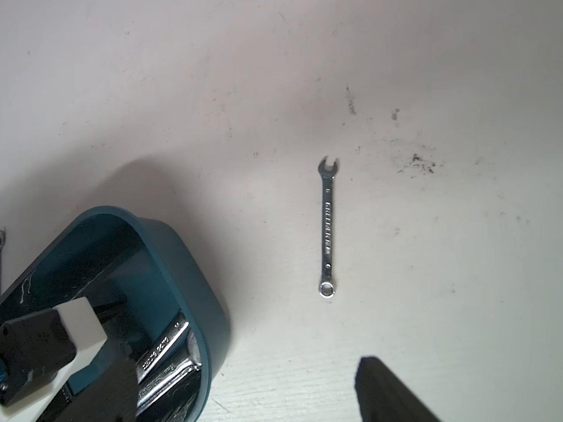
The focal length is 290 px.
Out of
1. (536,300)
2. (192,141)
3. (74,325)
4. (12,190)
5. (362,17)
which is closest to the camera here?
(74,325)

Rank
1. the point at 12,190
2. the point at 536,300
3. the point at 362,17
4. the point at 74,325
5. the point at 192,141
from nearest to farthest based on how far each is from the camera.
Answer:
the point at 74,325, the point at 536,300, the point at 362,17, the point at 192,141, the point at 12,190

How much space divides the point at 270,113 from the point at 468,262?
0.176 meters

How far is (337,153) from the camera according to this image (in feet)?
0.777

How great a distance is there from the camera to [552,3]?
21.1cm

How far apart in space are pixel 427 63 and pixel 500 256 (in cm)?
13.3

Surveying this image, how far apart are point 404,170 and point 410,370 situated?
132 mm

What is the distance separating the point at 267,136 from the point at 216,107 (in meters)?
0.056

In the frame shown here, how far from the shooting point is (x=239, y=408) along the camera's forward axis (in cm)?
25.0

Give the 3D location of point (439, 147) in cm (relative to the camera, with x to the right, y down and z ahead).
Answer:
(10.9, -4.2, 22.3)

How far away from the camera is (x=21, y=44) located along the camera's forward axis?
0.315 meters

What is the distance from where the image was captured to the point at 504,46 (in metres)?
0.216

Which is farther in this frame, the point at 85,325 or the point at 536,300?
the point at 536,300

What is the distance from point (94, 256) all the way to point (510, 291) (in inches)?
12.81

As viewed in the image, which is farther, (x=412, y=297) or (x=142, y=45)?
(x=142, y=45)

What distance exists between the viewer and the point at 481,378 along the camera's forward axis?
216 millimetres

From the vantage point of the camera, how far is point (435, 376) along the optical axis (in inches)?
8.70

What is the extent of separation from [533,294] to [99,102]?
39.2 cm

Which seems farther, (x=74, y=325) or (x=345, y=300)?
(x=345, y=300)

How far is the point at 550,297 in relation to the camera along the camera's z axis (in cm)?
20.9

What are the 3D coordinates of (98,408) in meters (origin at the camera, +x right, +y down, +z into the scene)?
(-0.046, 0.046, 0.069)

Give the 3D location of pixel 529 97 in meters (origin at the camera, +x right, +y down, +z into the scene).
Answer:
(0.159, -0.070, 0.213)

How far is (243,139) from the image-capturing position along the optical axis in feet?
0.830
